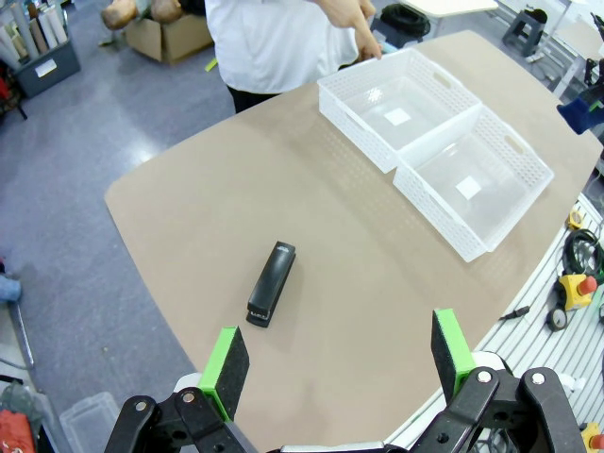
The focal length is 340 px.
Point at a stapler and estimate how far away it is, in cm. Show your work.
Pixel: (271, 281)
Endpoints: (254, 323), (285, 243)
Size in pixels = √((285 - 254)² + (323 - 243)²) = 86 px
Physical size ≈ 11.9 cm
Depth = focal length · physical size / size in pixels = 340 · 11.9 / 86 = 47.0 cm
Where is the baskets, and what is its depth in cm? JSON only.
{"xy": [429, 145], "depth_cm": 58.4}
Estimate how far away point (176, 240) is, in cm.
51.4
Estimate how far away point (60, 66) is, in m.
1.946
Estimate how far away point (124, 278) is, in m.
1.394
